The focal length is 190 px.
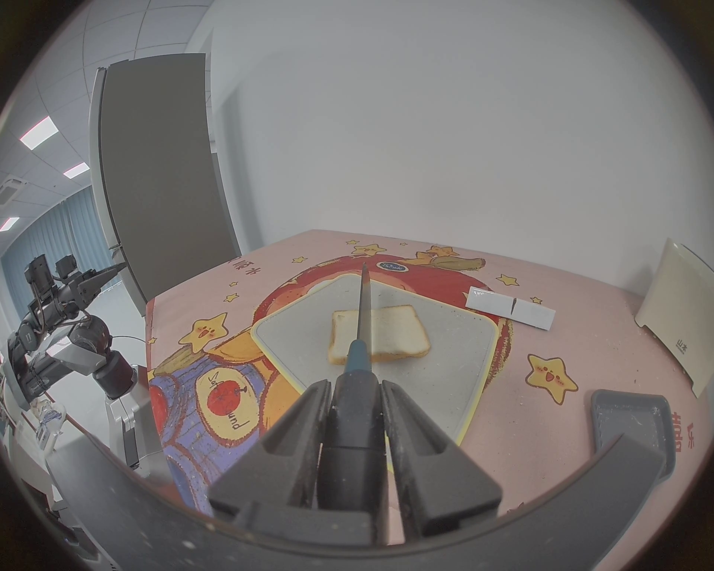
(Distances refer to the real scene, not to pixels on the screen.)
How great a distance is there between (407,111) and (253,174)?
79.5cm

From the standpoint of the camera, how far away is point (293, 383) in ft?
0.54

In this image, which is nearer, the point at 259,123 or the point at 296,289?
the point at 296,289

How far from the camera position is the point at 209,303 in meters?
0.31

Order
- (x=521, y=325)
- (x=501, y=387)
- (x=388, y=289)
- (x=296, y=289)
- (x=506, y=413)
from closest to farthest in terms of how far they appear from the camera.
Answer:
1. (x=506, y=413)
2. (x=501, y=387)
3. (x=521, y=325)
4. (x=388, y=289)
5. (x=296, y=289)

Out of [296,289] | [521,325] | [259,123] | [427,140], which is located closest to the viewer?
[521,325]

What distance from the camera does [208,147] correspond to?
1.907 feet

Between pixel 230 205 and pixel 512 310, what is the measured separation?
1.48 meters

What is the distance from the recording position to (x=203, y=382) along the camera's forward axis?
0.16 m

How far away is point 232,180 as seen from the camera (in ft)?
3.14

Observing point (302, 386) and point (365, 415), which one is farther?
point (302, 386)

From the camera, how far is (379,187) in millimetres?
494

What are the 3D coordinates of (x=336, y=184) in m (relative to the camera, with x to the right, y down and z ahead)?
(-0.062, -0.320, 0.570)

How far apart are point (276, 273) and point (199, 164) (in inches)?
27.71

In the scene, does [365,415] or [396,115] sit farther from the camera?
[396,115]

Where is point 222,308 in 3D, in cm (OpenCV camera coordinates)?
(-22.9, 4.0, 29.1)

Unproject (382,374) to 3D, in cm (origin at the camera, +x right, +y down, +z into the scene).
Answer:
(2.4, 8.2, 16.7)

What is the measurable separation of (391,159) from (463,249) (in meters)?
0.29

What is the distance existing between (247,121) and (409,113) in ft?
2.68

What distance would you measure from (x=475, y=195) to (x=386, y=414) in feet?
1.52

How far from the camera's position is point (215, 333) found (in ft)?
0.77

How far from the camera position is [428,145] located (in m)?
0.37

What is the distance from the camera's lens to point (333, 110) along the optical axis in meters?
0.45
